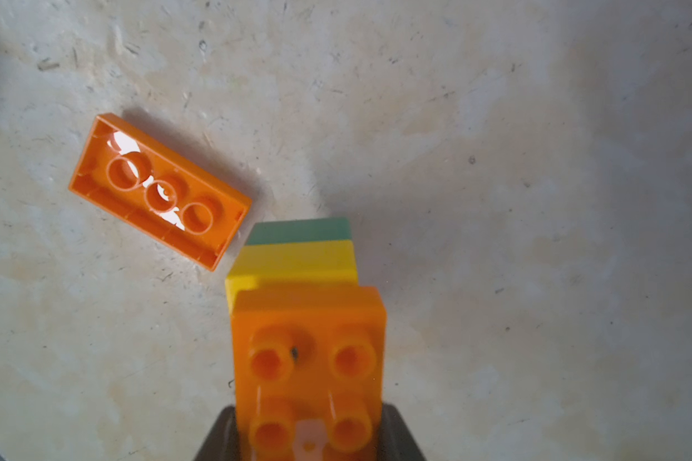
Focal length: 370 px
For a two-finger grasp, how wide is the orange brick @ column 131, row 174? 1.3 inches.
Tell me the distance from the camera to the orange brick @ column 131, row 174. 5.9 inches.
